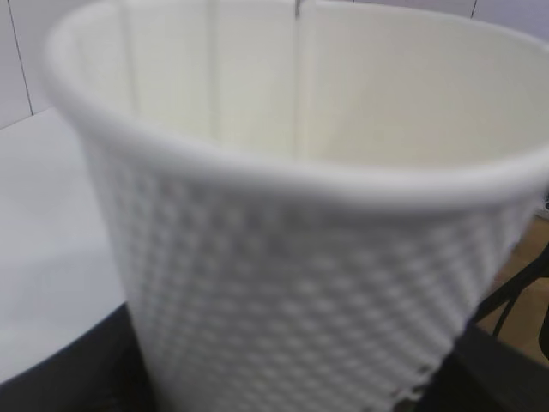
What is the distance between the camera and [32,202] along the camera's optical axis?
1.398 ft

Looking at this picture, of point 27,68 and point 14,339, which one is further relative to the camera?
point 27,68

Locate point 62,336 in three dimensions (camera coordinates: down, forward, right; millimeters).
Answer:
(99, 293, -146)

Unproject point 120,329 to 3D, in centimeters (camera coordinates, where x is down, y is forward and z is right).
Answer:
(2.5, 7.7, -2.8)

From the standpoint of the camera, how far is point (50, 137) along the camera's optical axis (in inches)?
21.91

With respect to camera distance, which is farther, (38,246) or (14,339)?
(38,246)

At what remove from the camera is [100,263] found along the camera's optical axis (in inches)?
14.15

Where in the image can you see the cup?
[301,257]

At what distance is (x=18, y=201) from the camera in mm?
427

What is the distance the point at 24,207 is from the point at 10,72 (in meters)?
0.19

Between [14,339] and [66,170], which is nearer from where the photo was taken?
[14,339]

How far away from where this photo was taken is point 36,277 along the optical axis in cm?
33.9

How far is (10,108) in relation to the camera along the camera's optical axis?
521mm

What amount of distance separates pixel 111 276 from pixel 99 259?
26 mm

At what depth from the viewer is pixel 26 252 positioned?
363 mm

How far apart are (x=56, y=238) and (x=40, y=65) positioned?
26.7 centimetres

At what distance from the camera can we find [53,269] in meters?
0.35
